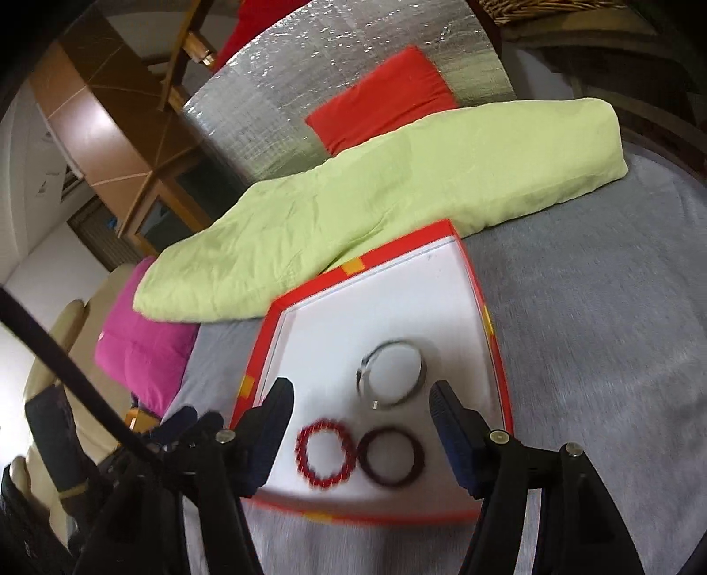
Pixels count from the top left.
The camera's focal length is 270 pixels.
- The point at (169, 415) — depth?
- 40.7 cm
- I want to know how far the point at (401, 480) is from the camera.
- 15.7 cm
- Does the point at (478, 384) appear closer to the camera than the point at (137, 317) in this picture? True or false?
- true
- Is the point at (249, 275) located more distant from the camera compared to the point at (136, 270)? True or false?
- false
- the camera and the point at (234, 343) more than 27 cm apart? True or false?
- true
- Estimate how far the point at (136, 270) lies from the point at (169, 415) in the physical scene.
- 48.0 cm
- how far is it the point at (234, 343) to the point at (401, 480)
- 36.1 cm
